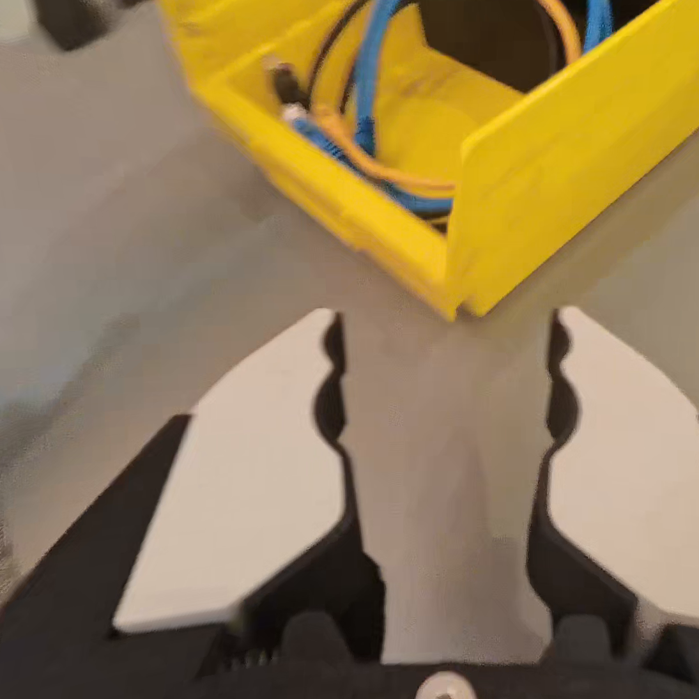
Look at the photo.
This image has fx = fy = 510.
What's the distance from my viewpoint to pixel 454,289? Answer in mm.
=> Approximately 192 millimetres.
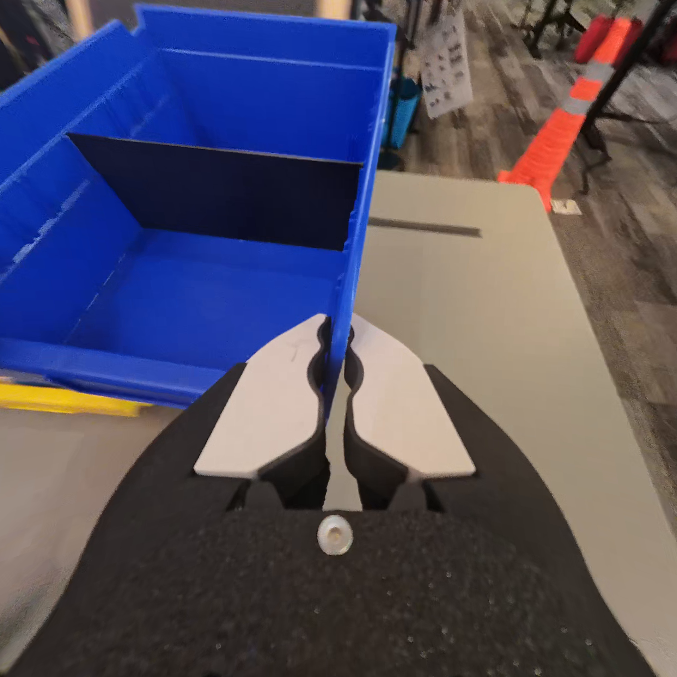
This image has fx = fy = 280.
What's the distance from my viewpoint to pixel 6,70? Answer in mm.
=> Approximately 893 millimetres.
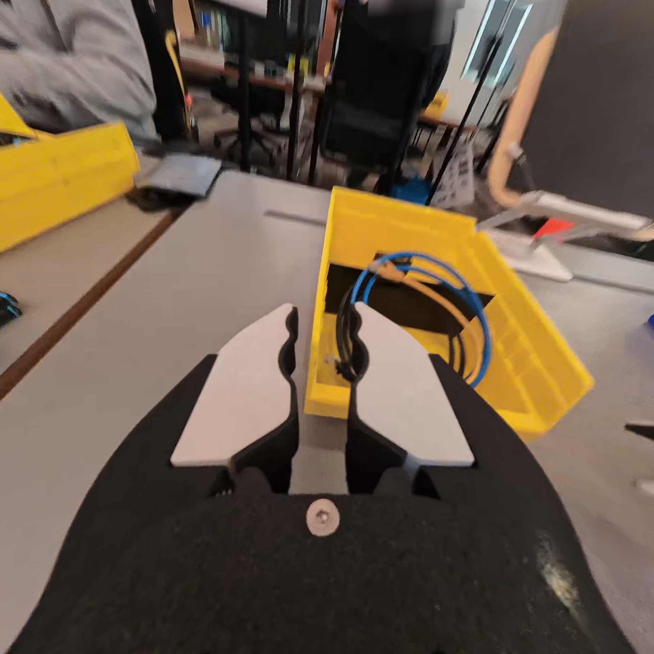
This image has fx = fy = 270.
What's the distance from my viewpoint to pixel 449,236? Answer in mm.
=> Approximately 407 millimetres.
